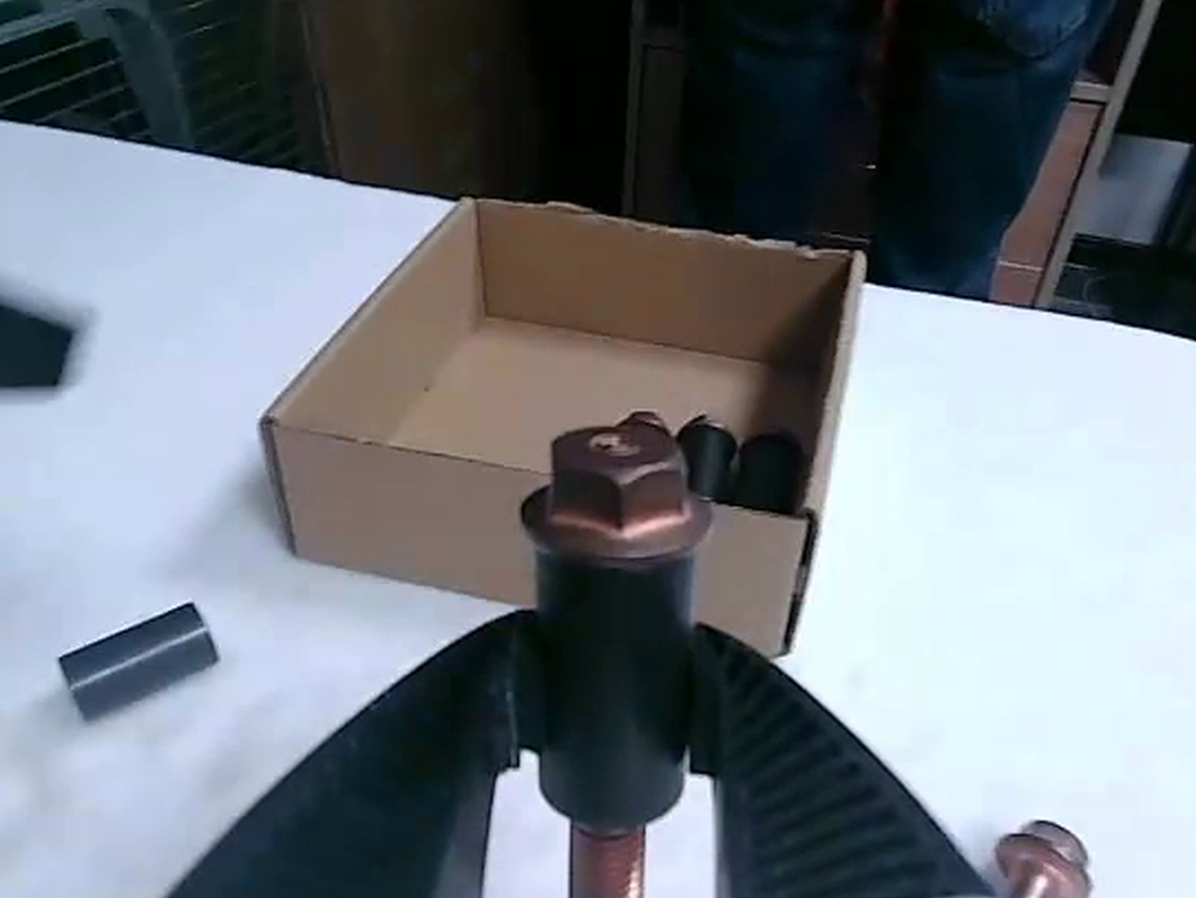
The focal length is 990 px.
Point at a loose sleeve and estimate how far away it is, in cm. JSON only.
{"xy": [140, 658], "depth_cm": 24.8}
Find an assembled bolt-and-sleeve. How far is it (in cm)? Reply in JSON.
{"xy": [622, 498], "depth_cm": 11.2}
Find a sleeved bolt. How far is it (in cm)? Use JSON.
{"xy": [613, 609], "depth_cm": 11.5}
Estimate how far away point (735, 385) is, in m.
0.38
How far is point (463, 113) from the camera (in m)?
1.40
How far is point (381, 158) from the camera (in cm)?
123.1
